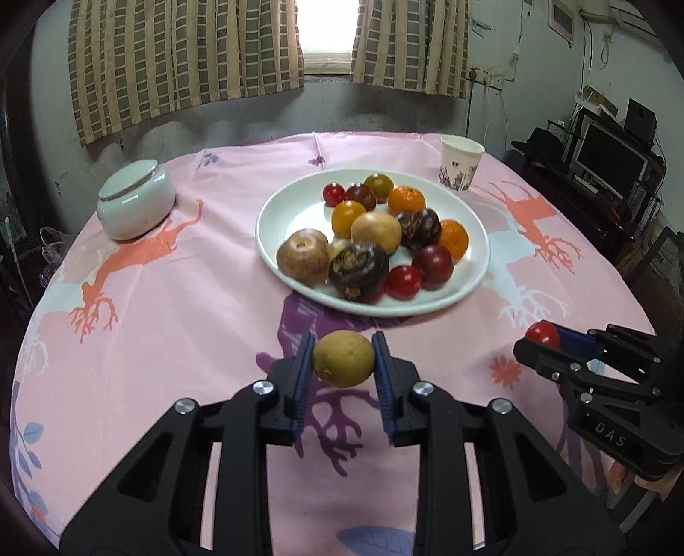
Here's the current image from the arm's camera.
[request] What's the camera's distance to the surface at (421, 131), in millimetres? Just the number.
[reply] 993
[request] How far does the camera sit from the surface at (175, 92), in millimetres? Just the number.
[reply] 598
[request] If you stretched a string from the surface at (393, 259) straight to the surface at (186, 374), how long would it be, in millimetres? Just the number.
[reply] 225
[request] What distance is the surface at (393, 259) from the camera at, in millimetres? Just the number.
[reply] 269
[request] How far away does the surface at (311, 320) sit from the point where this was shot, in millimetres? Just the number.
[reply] 218
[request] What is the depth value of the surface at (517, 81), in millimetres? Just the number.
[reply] 824
